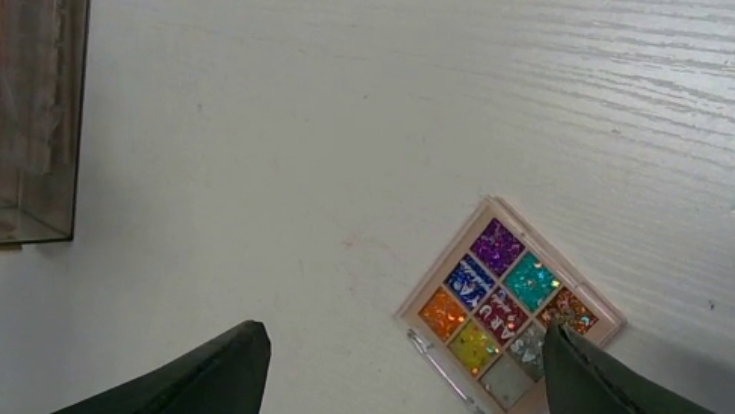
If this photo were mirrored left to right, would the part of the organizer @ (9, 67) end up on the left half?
no
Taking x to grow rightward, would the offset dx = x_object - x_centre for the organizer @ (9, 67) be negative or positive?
negative
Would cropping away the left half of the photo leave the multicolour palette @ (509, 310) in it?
yes
